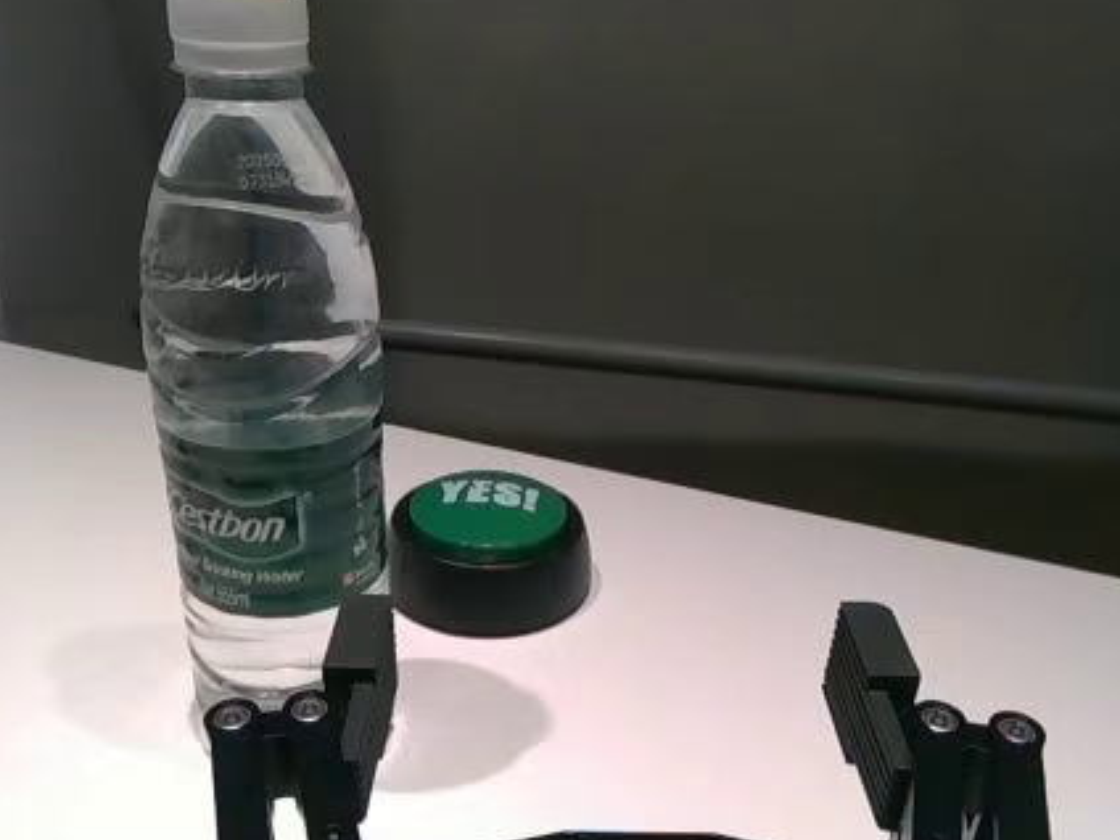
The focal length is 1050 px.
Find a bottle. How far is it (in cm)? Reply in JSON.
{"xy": [254, 360], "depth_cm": 26.4}
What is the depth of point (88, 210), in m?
0.78
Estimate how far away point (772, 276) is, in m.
0.96
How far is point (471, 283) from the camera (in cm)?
102.6
